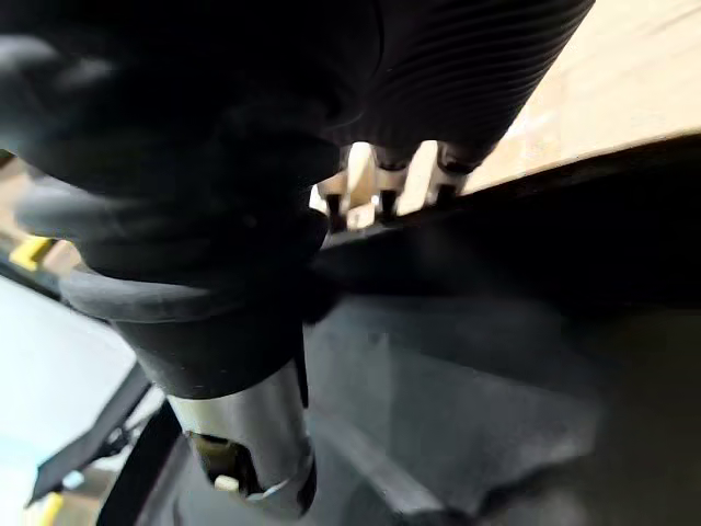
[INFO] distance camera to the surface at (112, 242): 5.4 centimetres
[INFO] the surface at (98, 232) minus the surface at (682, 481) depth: -4.3 centimetres
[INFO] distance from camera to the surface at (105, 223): 5.1 centimetres
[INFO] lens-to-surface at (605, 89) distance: 14.6 centimetres
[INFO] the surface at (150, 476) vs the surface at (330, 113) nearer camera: the surface at (330, 113)
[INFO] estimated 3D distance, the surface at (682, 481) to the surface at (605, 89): 15.4 centimetres
